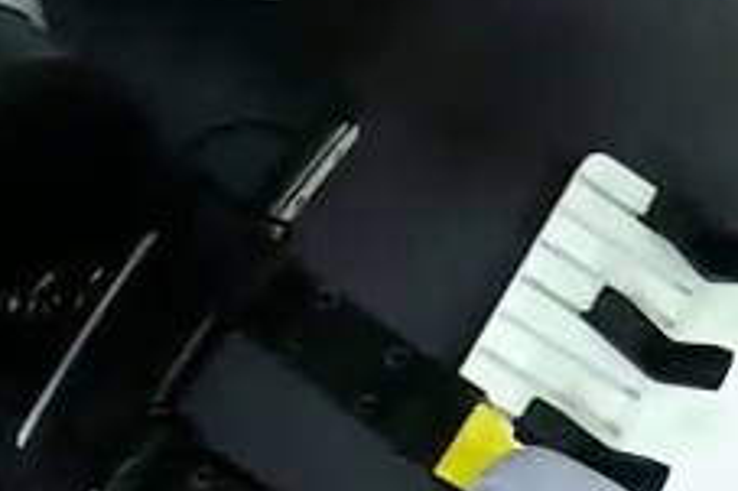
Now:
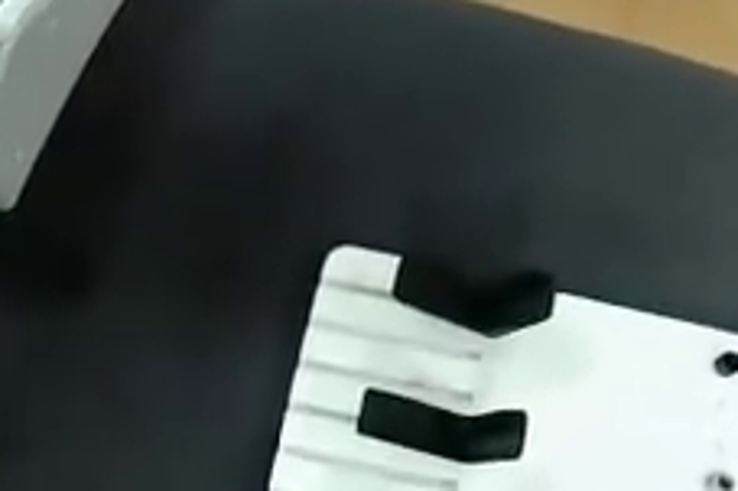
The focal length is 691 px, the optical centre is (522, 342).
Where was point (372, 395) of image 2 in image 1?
[608, 292]
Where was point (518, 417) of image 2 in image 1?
[725, 355]
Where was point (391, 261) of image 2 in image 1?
[646, 186]
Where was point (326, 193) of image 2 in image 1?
[582, 98]
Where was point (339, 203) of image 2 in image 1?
[592, 111]
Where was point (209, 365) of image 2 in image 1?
[447, 213]
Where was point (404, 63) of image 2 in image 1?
[683, 14]
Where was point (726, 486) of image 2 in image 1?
out of view
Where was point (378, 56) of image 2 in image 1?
out of view
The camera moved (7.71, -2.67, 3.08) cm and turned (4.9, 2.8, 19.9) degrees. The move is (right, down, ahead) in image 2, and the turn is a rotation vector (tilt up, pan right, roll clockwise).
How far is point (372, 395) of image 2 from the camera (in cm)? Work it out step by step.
In image 1: (608, 292)
Lens distortion: small
With the camera's turn undone = (608, 292) rotated by (-4.9, -2.8, -19.9) degrees = (562, 330)
Parallax in x = 562 − 372 = 190 px
Pixels from centre = 562 − 522 = 40 px
Depth = (focal length × move right − pixels from centre × move ahead) / parallax = (691 × 7.71 − 40 × 3.08) / 190 = (5327.61 − 123.2) / 190 = 5204.41 / 190 = 27.4 cm
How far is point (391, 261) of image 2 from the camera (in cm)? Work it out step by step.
In image 1: (646, 186)
Lens distortion: small
With the camera's turn undone = (646, 186) rotated by (-4.9, -2.8, -19.9) degrees = (561, 220)
Parallax in x = 561 − 391 = 170 px
Pixels from centre = 561 − 522 = 39 px
Depth = (focal length × move right − pixels from centre × move ahead) / parallax = (691 × 7.71 − 39 × 3.08) / 170 = (5327.61 − 120.12) / 170 = 5207.49 / 170 = 30.6 cm
